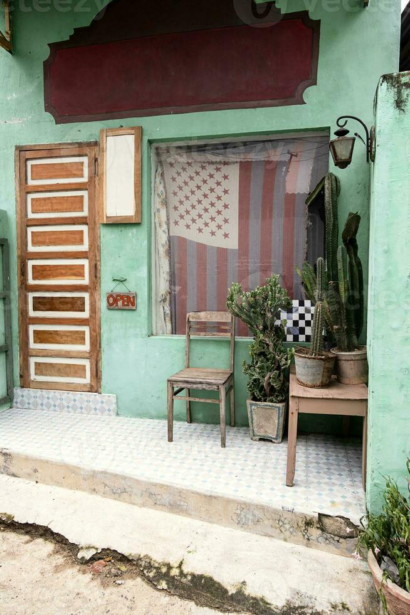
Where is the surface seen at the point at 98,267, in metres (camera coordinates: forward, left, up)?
(4.36, 1.06, 0.40)

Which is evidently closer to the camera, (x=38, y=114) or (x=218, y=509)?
(x=218, y=509)

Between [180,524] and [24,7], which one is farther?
[24,7]

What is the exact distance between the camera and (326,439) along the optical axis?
374cm

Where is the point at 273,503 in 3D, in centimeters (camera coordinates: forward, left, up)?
(267, -42, -120)

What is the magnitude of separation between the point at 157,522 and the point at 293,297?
2.23 metres

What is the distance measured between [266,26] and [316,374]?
3051 mm

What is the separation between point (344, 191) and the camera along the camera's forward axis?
3.72 metres

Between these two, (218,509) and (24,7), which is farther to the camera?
(24,7)

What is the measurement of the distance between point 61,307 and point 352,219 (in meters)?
2.95

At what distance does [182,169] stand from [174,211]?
411 mm

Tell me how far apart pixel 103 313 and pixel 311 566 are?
9.44 feet

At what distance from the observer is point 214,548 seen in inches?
100

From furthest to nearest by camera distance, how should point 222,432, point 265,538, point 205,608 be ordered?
point 222,432 > point 265,538 > point 205,608

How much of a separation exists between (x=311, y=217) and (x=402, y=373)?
6.59ft

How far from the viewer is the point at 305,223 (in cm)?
400

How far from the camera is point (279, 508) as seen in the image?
2633 millimetres

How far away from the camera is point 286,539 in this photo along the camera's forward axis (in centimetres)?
261

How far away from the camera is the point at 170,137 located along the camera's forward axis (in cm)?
409

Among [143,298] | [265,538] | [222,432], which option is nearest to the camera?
[265,538]

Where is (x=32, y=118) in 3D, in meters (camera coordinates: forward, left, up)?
(4.46, 1.76, 1.93)

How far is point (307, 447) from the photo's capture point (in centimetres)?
358

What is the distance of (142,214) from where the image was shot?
4199mm
